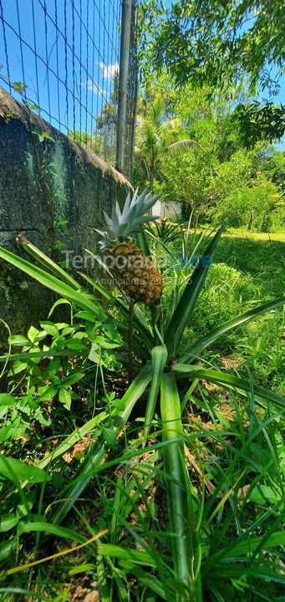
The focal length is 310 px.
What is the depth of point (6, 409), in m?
0.618
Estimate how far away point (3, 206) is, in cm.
78.5
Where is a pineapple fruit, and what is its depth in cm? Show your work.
Location: (129, 251)
Edges: (129, 192), (138, 301)
Span in the image = √((138 − 129)² + (301 − 192)²) = 109 px
Actual span ≈ 25.5 cm
Depth = focal length × actual span / span in the image = 310 × 25.5 / 109 = 72.5 cm
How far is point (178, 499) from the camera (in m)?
0.516
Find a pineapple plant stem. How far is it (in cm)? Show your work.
Location: (130, 342)
Edges: (129, 384), (131, 300)
Span in the image = √((131 − 129)² + (384 − 300)²) = 84 px
Actual span ≈ 22.7 cm
Depth = focal length × actual span / span in the image = 310 × 22.7 / 84 = 83.8 cm
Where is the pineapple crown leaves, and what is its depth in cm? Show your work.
Location: (128, 217)
Edges: (100, 242), (159, 195)
Span in the image = √((159 − 100)² + (242 − 195)²) = 75 px
Actual span ≈ 17.6 cm
Depth = focal length × actual span / span in the image = 310 × 17.6 / 75 = 72.7 cm
